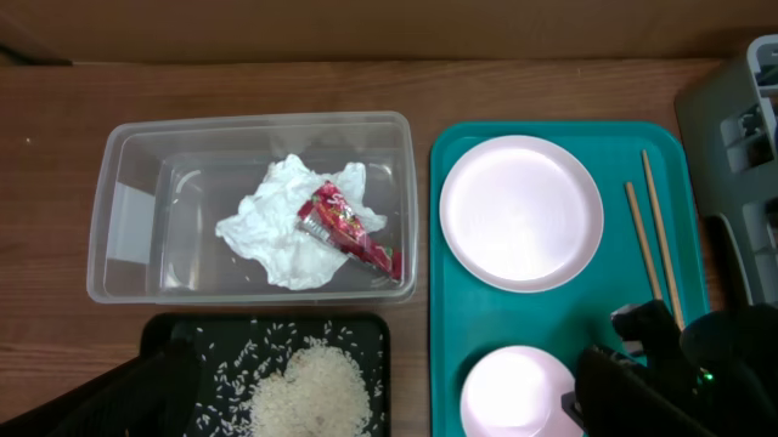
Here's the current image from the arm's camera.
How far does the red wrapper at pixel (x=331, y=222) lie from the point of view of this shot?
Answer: Approx. 427 mm
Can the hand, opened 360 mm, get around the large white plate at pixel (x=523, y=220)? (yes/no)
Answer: Yes
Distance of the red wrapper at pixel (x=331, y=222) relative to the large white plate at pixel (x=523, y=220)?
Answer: Approx. 226 mm
